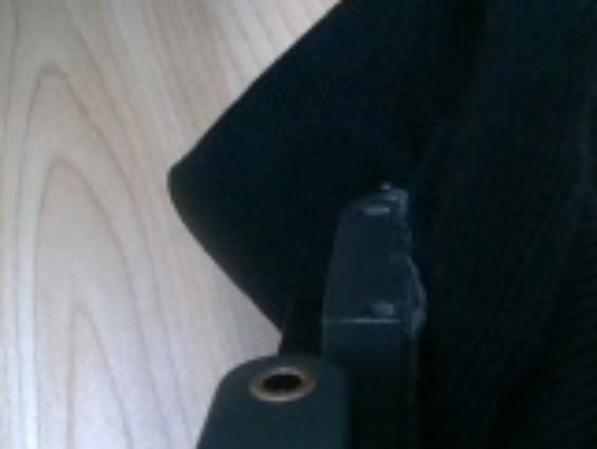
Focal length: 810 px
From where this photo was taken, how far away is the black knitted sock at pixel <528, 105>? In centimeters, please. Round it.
7 centimeters
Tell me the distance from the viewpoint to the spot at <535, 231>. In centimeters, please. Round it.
7 centimeters
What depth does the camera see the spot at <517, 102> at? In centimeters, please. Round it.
7 centimeters
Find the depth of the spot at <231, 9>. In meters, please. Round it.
0.20 meters
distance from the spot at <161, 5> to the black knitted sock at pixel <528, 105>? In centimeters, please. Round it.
16 centimeters
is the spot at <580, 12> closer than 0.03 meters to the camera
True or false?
false
